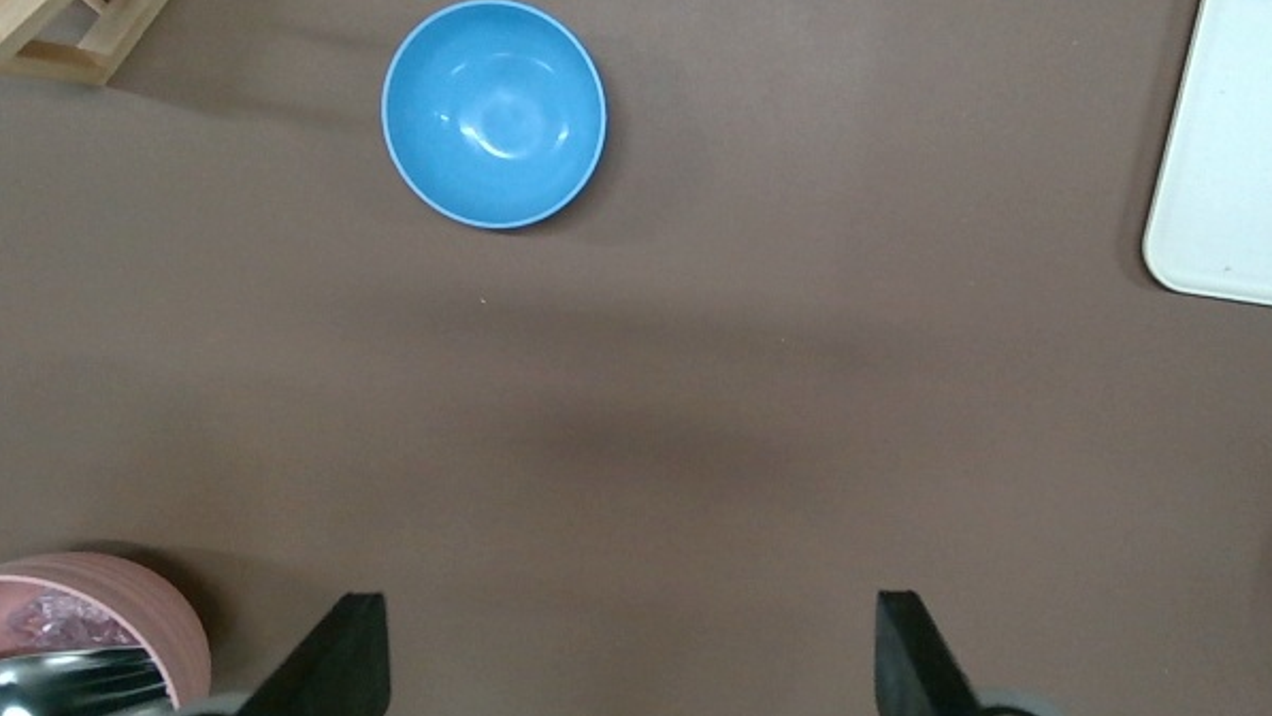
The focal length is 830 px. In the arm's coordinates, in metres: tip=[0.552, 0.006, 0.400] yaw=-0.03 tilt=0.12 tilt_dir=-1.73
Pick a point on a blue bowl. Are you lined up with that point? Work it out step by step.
Blue bowl: at (493, 96)
Going straight down, the gripper lands at: (680, 265)
Offset right in the image ≈ -0.117 m
Offset up in the image ≈ 0.114 m
Image right, in the arm's axes = (cos(yaw), sin(yaw)) = (cos(-0.03), sin(-0.03)) = (1.000, -0.030)
Image up, in the arm's axes = (-sin(yaw), cos(yaw)) = (0.030, 1.000)
Move = offset right · image right + offset up · image up = -0.117 · (1.000, -0.030) + 0.114 · (0.030, 1.000) = (-0.114, 0.118) m
New position = tip + move = (0.552, 0.006) + (-0.114, 0.118) = (0.438, 0.124) m
Length of the move = √((-0.114)² + 0.118²) = 0.164 m
Lined up (within 0.02 m)? 0.164 ≥ 0.02, so no
